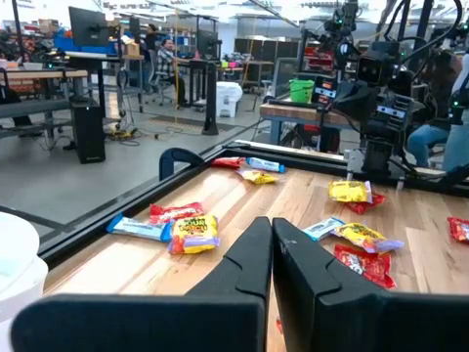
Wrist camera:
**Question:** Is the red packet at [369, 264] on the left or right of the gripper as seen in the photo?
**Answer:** right

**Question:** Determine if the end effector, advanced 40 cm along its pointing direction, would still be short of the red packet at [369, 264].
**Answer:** no

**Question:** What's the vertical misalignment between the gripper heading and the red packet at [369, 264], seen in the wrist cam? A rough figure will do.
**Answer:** down: 18 cm

